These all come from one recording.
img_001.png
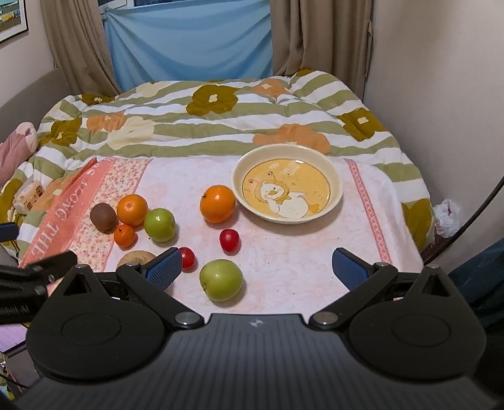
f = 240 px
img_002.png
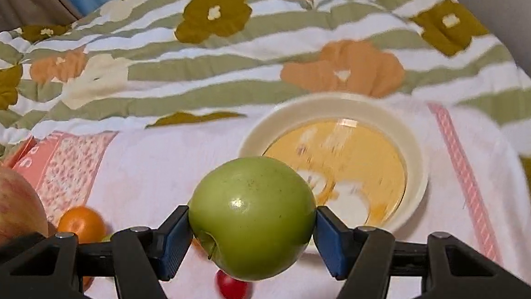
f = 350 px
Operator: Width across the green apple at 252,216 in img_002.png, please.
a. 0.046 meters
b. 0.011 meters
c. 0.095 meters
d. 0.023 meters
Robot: a.
